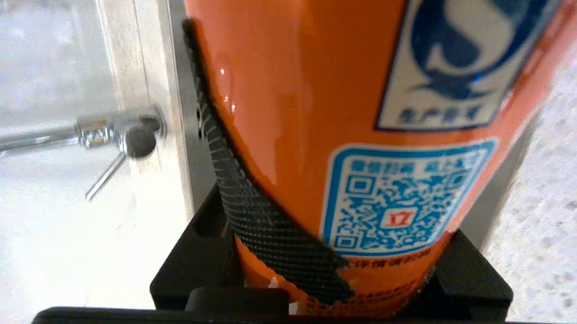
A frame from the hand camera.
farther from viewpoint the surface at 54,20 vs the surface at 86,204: surface at 86,204
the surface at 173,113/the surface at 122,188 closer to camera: surface at 173,113
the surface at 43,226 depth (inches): 17
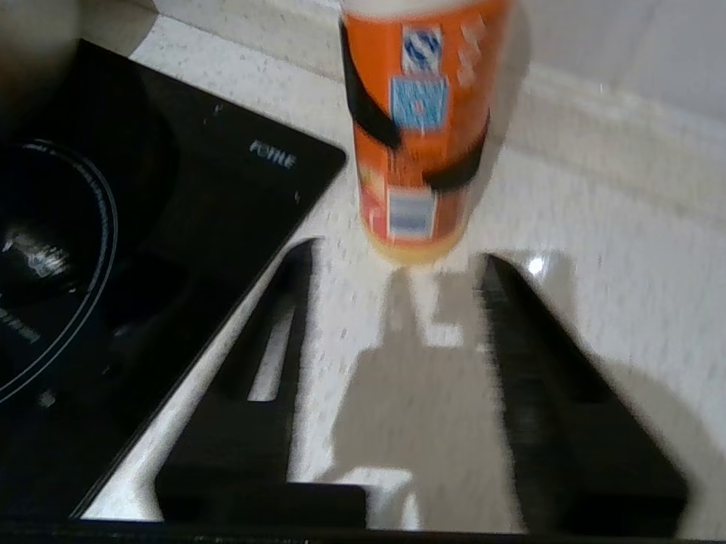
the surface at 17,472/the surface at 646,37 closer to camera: surface at 17,472
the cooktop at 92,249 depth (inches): 10
